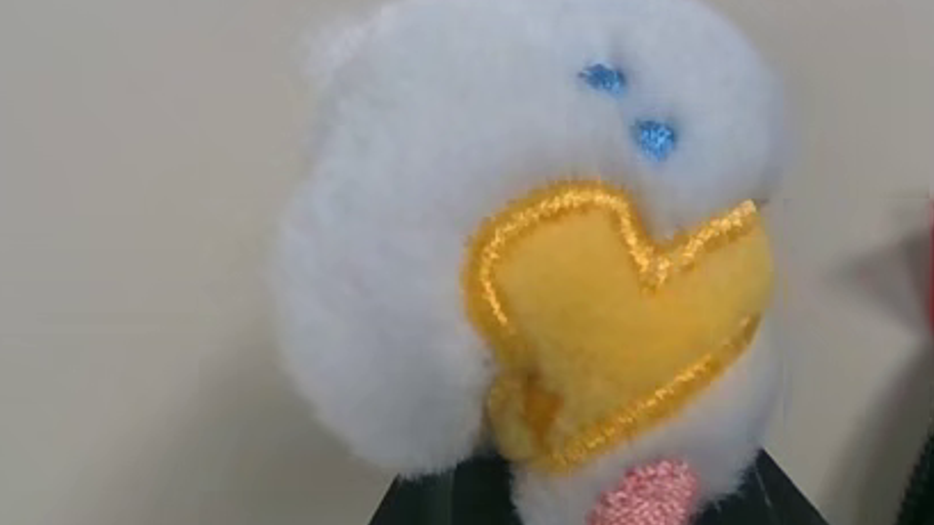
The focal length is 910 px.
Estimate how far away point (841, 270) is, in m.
0.159
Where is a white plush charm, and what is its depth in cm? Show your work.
Location: (524, 249)
Endpoints: (278, 304), (773, 404)
Span in the image = √((773 - 278)² + (404 - 304)²) = 505 px
True span ≈ 4.0 cm
Distance from the camera = focal length × true span / span in the image = 910 × 4.0 / 505 = 7.2 cm
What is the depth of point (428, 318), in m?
0.069
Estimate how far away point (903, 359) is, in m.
0.148
